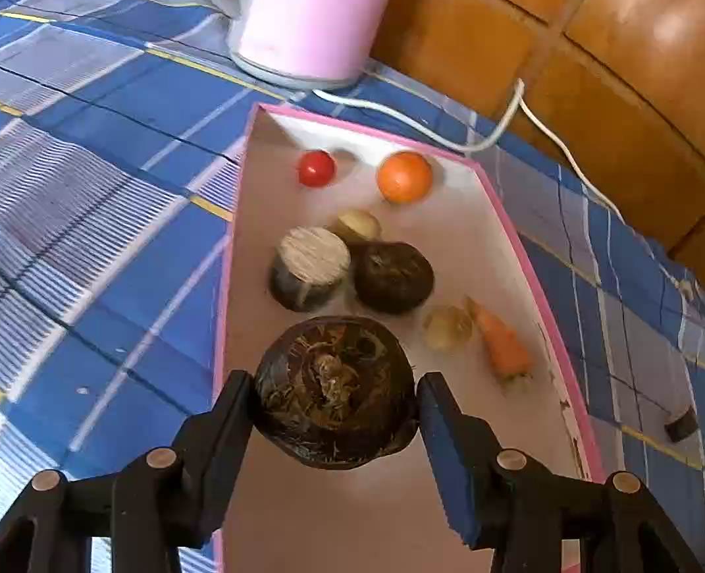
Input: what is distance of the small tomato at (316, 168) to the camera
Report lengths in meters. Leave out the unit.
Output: 0.249
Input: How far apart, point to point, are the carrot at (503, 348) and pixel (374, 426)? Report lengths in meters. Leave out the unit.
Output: 0.145
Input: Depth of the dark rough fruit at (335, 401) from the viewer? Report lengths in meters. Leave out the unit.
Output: 0.097
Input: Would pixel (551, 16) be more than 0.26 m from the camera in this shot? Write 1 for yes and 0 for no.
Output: 1
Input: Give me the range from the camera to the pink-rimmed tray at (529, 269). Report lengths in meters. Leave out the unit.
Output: 0.253
